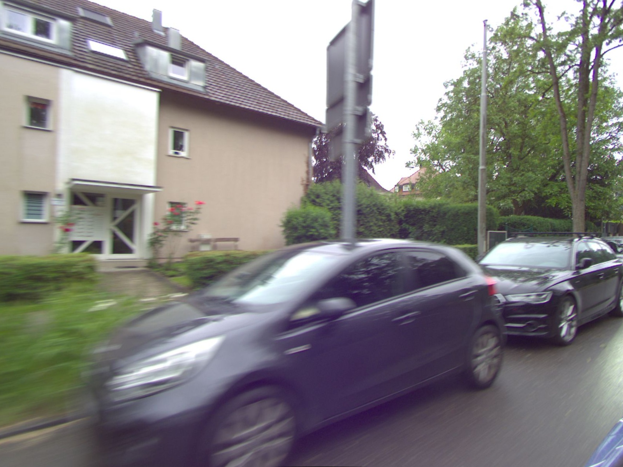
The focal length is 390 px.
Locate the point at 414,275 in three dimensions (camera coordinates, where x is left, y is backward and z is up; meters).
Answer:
(-1.19, -4.41, -0.47)

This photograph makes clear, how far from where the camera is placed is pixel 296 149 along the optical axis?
1756 cm

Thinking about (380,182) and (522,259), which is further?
(380,182)

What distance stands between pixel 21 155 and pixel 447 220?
641 inches

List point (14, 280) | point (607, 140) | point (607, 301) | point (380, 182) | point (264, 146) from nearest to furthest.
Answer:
point (607, 301)
point (14, 280)
point (264, 146)
point (607, 140)
point (380, 182)

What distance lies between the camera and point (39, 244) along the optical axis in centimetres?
1148

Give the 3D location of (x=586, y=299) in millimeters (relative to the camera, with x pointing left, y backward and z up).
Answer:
(-4148, -5725, -949)

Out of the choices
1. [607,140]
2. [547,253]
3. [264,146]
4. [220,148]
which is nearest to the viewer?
[547,253]

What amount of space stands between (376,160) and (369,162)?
3.94ft

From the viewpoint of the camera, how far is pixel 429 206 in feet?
62.2

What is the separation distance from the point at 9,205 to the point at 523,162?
26.8m

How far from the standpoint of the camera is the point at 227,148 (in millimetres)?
15559

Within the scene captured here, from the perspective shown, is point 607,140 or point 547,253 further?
point 607,140

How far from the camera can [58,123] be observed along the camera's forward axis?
11.7m

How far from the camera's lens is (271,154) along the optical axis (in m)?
16.8

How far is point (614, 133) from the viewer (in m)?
23.6

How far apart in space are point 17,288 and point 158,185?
17.2ft

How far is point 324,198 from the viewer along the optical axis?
17.2m

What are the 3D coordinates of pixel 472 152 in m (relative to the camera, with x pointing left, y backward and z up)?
(-10.15, -24.10, 4.94)

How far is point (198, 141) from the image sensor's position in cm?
1488

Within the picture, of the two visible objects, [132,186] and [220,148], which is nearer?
[132,186]

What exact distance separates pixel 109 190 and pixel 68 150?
159 cm

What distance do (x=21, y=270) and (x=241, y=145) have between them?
10.2m
